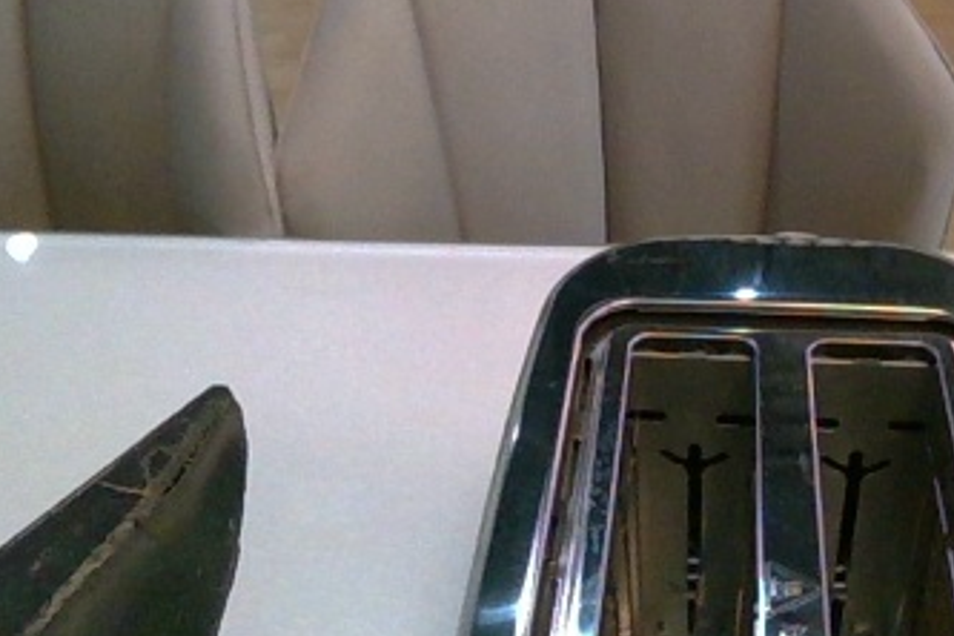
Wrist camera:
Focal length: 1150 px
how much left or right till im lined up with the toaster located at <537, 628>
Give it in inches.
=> left: 1.1 inches
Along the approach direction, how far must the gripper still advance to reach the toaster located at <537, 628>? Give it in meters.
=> 0.097 meters
